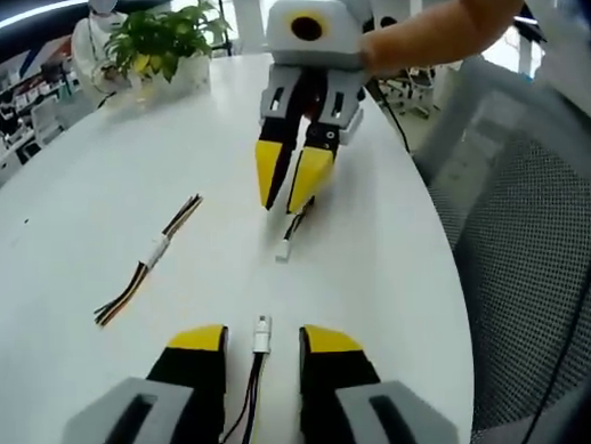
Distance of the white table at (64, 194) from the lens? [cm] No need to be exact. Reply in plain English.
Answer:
Roughly 26 cm.
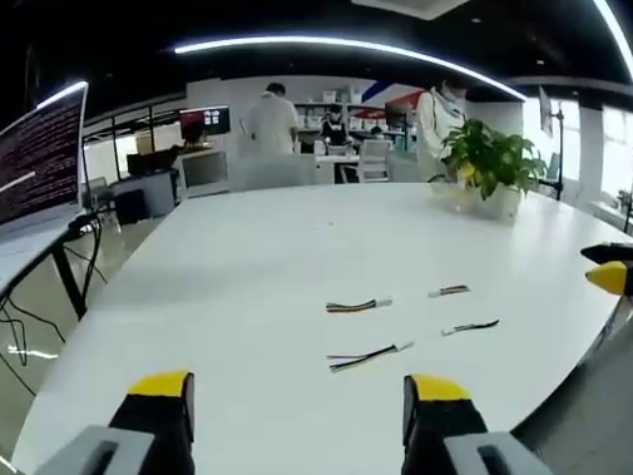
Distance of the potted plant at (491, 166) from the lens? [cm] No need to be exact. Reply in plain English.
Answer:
Roughly 67 cm.
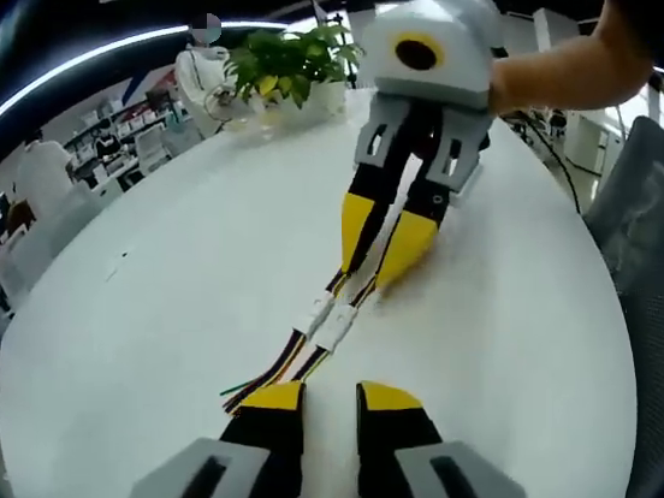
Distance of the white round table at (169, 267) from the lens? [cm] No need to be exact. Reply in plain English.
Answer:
Roughly 24 cm.
